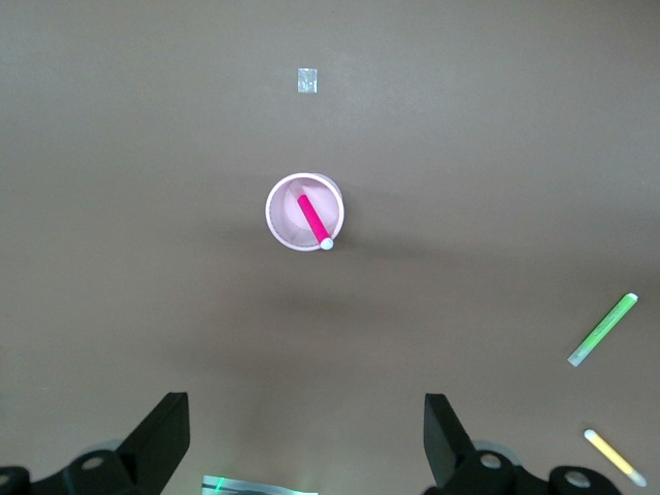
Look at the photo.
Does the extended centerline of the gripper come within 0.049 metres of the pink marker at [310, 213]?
nope

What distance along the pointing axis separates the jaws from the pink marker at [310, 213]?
12.8 inches

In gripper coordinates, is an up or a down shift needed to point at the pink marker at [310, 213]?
up

